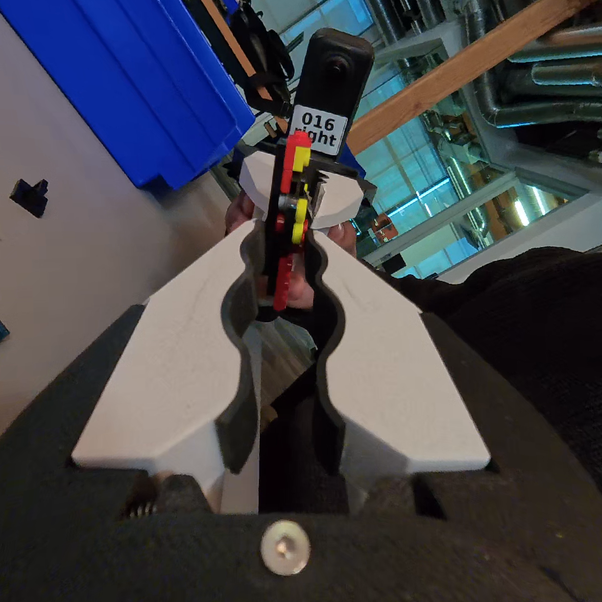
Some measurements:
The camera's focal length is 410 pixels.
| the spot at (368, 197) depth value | 238 mm |
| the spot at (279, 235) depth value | 143 mm |
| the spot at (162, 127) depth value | 304 mm |
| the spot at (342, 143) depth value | 300 mm |
